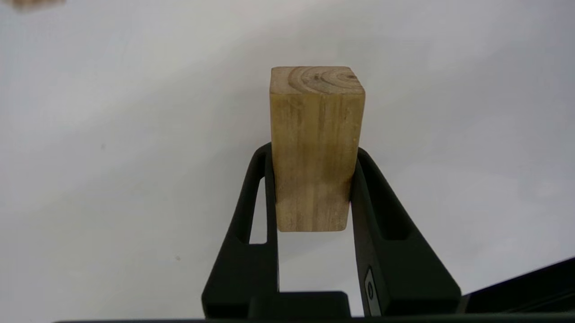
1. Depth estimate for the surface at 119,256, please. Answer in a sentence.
Seen from the camera, the surface at 119,256 lies at a depth of 7.7 inches.
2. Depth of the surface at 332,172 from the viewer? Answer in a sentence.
The camera sees the surface at 332,172 at a depth of 4.1 inches.
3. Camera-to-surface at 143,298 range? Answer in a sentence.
The depth of the surface at 143,298 is 8.4 inches.
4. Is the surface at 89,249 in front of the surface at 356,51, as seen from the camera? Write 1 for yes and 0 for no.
0
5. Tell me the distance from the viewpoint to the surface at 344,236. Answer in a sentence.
The surface at 344,236 lies at roughly 7.9 inches from the camera.
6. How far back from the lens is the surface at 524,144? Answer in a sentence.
Looking through the camera, the surface at 524,144 is about 7.0 inches away.
